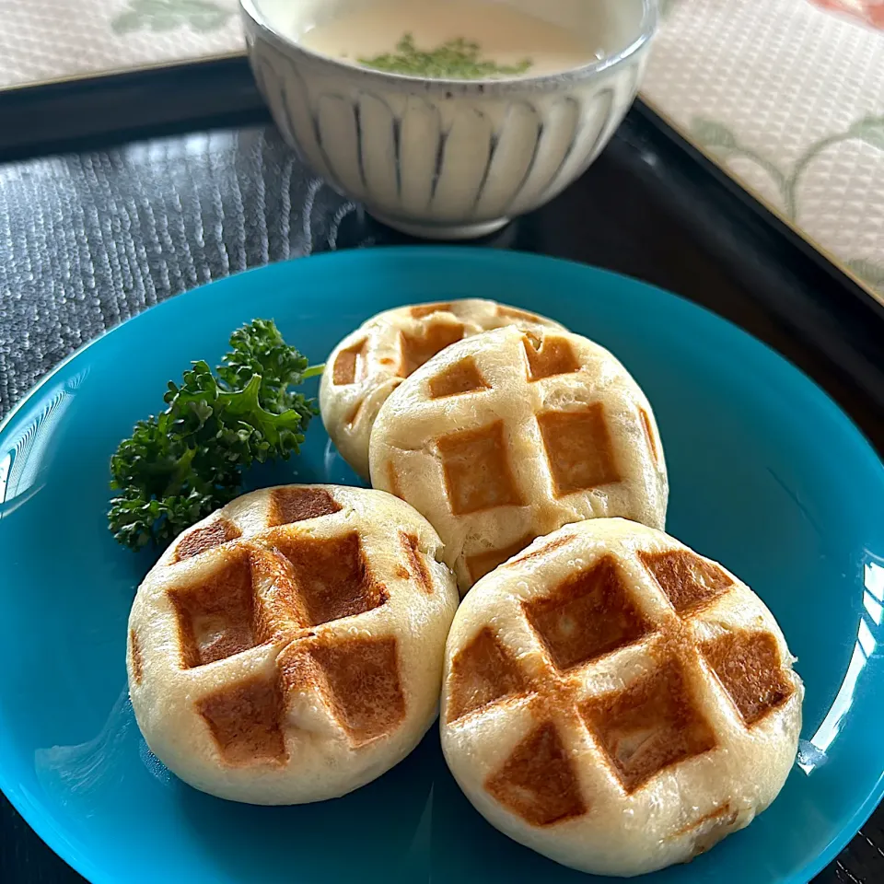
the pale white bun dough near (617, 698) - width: 7.4 cm
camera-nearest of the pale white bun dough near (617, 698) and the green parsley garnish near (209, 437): The pale white bun dough
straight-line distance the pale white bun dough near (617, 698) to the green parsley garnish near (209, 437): 12.6 cm
